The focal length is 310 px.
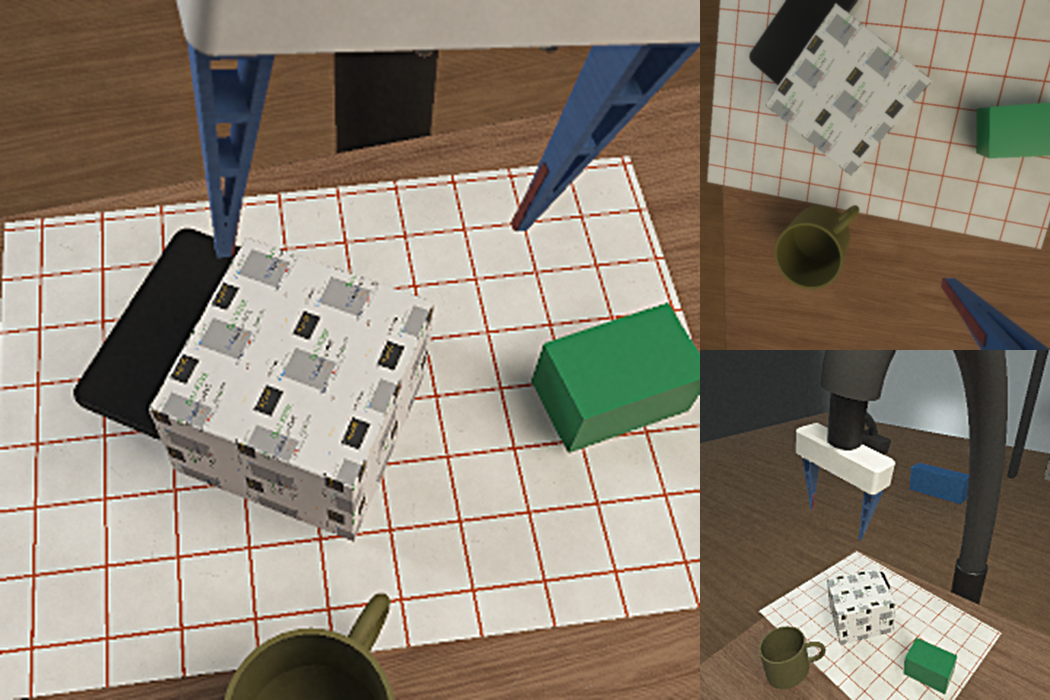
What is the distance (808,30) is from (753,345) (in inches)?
19.34

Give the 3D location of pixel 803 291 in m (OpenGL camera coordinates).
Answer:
(-0.110, -0.178, -0.471)

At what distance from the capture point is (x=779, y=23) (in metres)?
0.395

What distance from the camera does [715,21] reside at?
1190mm

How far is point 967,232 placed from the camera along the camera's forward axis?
1.462 feet

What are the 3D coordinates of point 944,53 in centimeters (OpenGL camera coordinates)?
(8.2, 15.0, -40.6)

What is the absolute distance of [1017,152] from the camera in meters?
0.374

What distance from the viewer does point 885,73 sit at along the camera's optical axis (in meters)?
0.324

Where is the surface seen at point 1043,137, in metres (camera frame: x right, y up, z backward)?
(0.175, 0.040, -0.371)

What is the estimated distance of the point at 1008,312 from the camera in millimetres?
464

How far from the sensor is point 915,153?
0.429 metres

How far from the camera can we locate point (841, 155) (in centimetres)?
34.0

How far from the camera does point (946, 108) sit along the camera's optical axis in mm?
418
